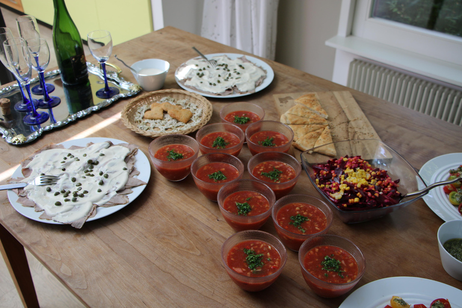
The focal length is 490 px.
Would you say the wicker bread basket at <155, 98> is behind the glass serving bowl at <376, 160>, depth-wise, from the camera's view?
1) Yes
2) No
1
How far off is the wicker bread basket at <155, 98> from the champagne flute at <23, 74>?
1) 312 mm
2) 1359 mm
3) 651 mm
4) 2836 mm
1
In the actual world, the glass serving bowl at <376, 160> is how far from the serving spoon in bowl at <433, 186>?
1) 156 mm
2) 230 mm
1
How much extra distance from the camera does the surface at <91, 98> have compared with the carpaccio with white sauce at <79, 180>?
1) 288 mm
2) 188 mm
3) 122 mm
1
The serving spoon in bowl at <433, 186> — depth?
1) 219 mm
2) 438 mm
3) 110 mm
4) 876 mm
4
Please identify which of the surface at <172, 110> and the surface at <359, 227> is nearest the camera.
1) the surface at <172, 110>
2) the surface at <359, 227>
2
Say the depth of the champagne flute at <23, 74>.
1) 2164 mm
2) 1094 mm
2
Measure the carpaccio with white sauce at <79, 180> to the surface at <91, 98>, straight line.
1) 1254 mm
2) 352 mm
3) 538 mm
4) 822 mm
2
